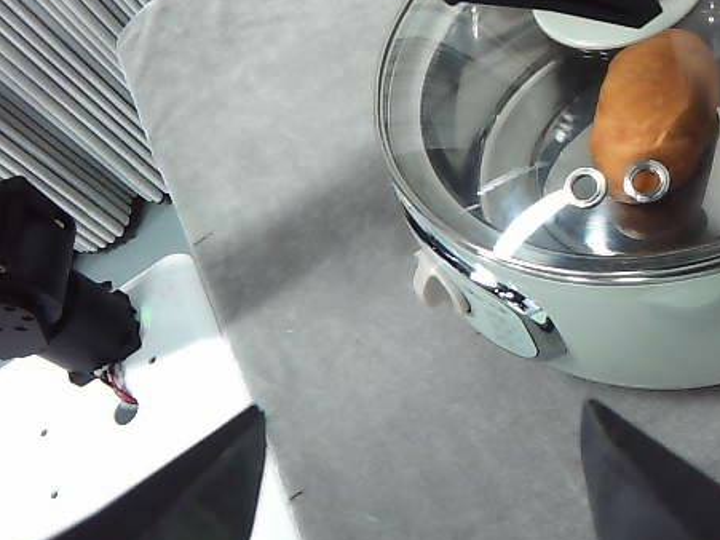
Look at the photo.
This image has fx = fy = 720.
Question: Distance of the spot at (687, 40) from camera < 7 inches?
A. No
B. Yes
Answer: A

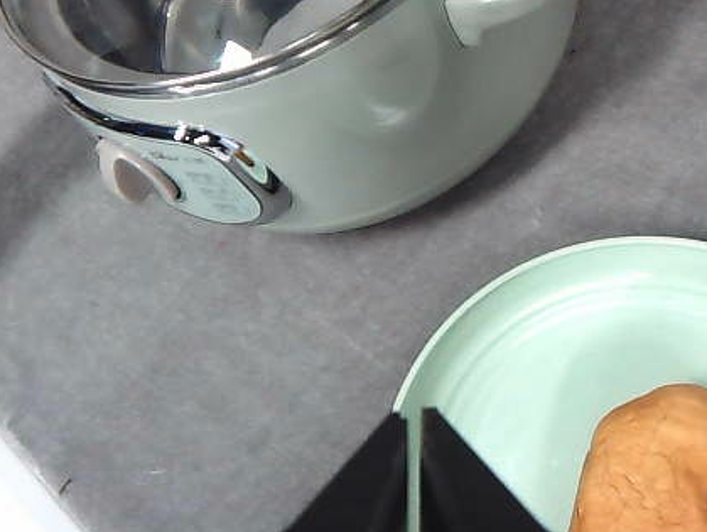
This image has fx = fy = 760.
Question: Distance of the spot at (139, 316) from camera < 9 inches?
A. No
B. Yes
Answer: A

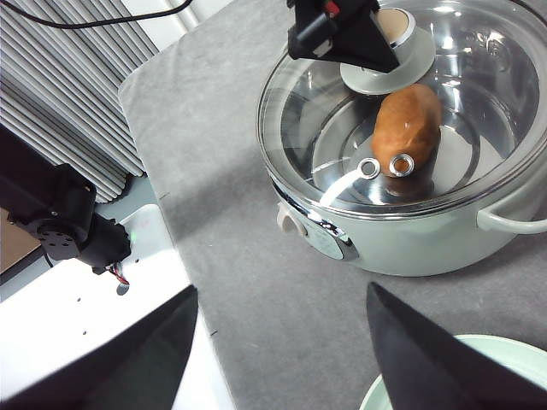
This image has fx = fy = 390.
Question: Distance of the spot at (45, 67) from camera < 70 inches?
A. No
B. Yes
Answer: B

